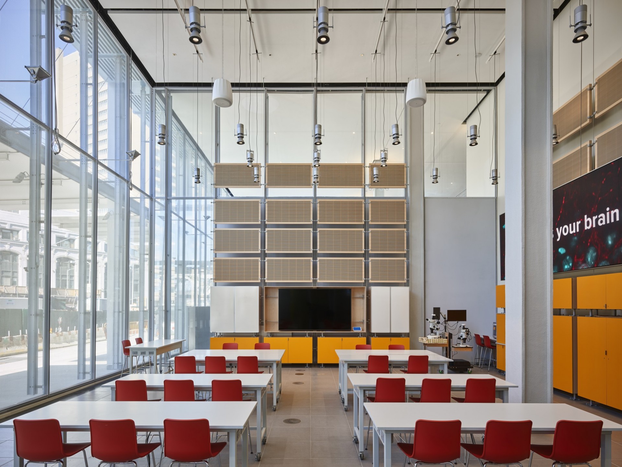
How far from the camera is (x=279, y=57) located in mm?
11180

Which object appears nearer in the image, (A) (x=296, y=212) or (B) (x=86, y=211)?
(B) (x=86, y=211)

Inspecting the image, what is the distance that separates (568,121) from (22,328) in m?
10.2

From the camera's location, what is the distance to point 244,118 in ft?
41.6

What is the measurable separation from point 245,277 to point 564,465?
29.0 ft

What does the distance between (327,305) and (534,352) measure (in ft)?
21.3

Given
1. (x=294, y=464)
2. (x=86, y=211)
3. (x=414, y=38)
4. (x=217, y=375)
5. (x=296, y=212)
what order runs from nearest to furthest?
(x=294, y=464), (x=217, y=375), (x=86, y=211), (x=414, y=38), (x=296, y=212)

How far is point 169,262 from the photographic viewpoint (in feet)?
40.9

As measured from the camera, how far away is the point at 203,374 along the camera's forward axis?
6.26 metres

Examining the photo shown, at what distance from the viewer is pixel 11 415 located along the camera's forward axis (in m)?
6.25

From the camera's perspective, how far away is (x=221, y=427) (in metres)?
3.58

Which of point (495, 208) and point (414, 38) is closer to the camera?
point (414, 38)

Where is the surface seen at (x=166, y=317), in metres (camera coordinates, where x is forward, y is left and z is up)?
(12.30, 4.04, -2.36)

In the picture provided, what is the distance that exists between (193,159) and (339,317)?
6.12 meters

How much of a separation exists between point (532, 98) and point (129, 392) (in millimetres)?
6432

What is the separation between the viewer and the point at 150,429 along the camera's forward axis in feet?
12.0

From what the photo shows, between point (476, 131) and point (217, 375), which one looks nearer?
point (217, 375)

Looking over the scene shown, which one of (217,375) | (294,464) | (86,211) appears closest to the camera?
(294,464)

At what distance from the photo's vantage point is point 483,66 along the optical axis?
11648 mm

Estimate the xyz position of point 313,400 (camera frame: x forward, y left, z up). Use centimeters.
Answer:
(783, -4, -297)

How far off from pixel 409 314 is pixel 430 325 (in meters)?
0.59

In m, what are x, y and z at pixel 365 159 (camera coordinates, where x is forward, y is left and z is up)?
(12.42, -1.54, 2.09)

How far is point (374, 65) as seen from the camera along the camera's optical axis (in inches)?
456
